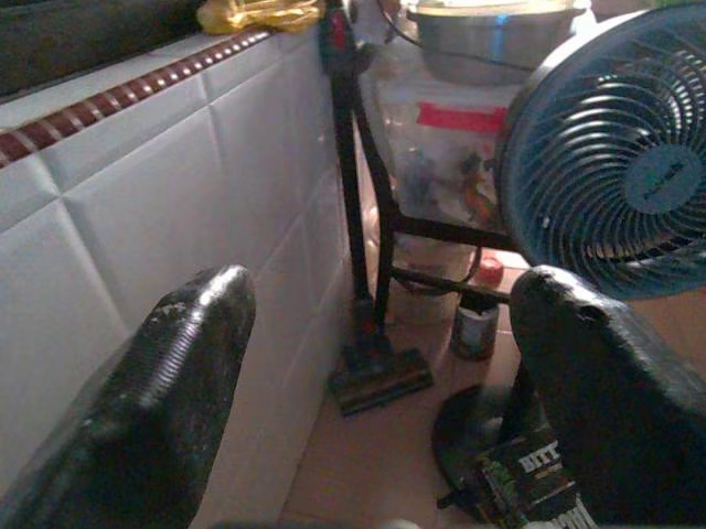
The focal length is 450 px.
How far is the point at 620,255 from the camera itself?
42.8 cm

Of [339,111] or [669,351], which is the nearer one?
[669,351]

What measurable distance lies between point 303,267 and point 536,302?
656 millimetres

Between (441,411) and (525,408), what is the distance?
0.19 meters

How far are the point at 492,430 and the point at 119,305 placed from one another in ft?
2.42

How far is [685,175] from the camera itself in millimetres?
377

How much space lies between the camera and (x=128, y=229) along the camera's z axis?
0.36 m

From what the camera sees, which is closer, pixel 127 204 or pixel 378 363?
pixel 127 204

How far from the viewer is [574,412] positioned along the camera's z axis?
0.08m

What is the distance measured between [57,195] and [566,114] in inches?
15.40

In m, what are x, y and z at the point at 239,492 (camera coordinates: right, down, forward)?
(-0.154, 0.311, 0.615)

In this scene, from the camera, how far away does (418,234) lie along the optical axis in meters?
0.86

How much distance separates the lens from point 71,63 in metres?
0.37

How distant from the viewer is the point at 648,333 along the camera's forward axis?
0.07 metres

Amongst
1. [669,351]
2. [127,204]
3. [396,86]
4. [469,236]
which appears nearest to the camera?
[669,351]

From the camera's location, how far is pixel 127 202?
0.35 meters

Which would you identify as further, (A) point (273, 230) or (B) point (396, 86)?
(B) point (396, 86)

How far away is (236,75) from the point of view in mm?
478

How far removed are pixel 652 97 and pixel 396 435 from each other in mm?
734

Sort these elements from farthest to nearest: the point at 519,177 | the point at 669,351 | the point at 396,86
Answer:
the point at 396,86 → the point at 519,177 → the point at 669,351

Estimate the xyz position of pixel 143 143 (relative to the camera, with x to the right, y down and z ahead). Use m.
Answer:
(-0.168, -0.097, 0.363)

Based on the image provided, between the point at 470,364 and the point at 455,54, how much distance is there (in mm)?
652

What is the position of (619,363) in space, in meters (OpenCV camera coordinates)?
(0.039, 0.014, 0.065)
